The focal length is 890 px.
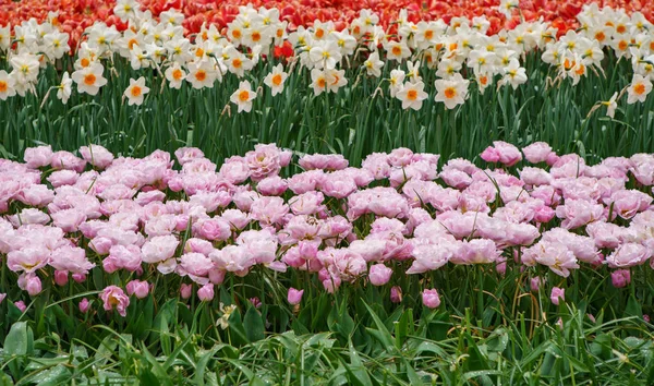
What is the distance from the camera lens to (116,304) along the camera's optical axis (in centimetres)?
212

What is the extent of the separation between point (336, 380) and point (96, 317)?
0.72 m

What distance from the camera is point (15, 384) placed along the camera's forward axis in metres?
1.93

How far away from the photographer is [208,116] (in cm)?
381

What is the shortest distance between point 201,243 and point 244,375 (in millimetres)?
381

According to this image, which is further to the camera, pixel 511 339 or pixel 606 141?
pixel 606 141

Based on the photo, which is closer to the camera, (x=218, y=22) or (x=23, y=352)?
(x=23, y=352)

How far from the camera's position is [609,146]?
11.9 feet

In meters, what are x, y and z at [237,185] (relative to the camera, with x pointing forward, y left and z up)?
(2.94, 0.30, 0.02)

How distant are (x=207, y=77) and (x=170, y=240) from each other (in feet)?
5.96

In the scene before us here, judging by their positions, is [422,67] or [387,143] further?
[422,67]

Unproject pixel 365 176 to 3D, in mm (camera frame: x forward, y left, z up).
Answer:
(2703, -118, 51)

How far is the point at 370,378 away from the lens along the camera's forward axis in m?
1.86

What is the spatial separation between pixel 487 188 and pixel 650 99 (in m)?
1.60

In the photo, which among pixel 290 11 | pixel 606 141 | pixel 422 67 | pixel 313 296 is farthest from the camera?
pixel 290 11

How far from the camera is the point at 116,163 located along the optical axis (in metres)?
3.08

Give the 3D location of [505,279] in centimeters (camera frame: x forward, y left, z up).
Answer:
(224, -45, -22)

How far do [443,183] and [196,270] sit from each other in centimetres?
121

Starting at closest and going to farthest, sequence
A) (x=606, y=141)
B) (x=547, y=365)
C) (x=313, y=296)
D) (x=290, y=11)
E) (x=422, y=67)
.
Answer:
(x=547, y=365) → (x=313, y=296) → (x=606, y=141) → (x=422, y=67) → (x=290, y=11)

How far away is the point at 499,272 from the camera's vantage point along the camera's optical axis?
2395 mm

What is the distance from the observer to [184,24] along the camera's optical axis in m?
5.41

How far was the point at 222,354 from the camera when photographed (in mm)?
2068

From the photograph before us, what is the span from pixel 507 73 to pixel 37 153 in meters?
2.06
